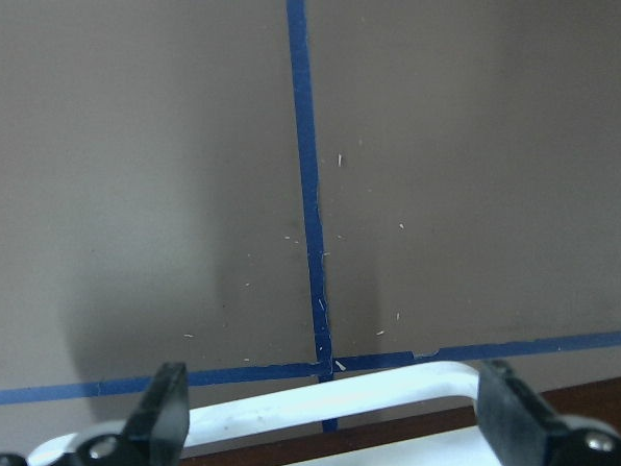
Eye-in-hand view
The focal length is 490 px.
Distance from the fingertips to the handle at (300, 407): 2.5 centimetres.
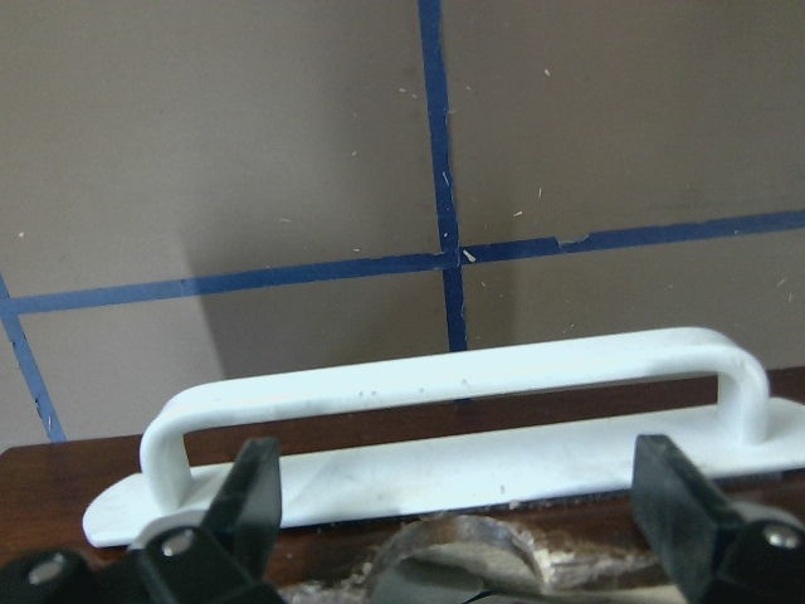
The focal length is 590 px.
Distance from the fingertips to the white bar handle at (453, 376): 1.8 centimetres.
